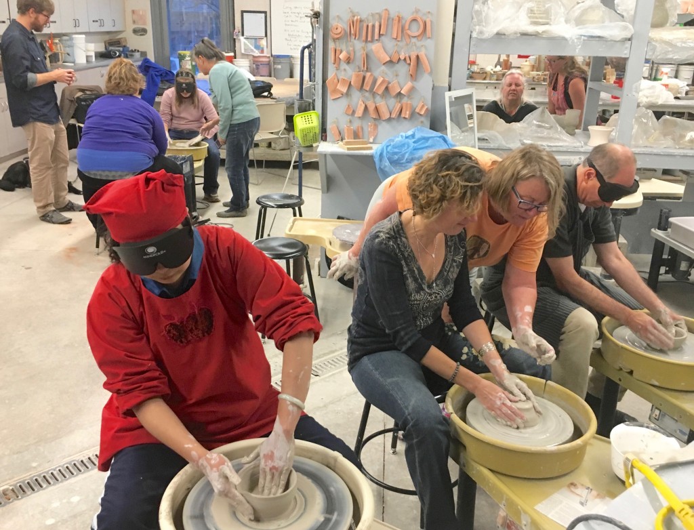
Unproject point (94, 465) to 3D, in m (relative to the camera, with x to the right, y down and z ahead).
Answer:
(-0.93, 0.74, 2.17)

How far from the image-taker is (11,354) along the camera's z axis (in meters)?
2.91

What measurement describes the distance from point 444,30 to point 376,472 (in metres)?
2.48

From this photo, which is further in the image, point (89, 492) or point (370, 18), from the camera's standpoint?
point (370, 18)

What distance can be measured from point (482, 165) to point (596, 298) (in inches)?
24.9

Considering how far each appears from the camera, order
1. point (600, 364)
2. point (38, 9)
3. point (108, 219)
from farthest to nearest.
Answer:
point (38, 9) > point (600, 364) > point (108, 219)

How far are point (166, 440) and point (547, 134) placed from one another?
3005 millimetres

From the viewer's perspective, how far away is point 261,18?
342 inches

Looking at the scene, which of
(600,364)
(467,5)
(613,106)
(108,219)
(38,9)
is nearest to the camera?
(108,219)

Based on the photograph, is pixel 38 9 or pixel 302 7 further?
pixel 302 7

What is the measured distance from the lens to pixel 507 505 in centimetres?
136

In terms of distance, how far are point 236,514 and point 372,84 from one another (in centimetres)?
271

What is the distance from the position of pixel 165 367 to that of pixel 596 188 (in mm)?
1590

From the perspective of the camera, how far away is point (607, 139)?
346cm

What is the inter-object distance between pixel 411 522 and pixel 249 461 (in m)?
0.87

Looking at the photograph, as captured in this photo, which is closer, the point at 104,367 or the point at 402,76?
the point at 104,367

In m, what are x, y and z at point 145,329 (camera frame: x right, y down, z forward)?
(-0.48, 0.15, 1.41)

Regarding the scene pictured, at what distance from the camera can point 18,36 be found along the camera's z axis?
4.30 metres

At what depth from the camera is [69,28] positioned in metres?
7.70

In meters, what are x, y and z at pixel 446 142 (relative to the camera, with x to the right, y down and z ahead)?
(0.51, -0.62, 2.99)

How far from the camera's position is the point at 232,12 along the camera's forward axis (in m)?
8.75

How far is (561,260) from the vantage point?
2.21 metres

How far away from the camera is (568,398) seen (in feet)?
5.37
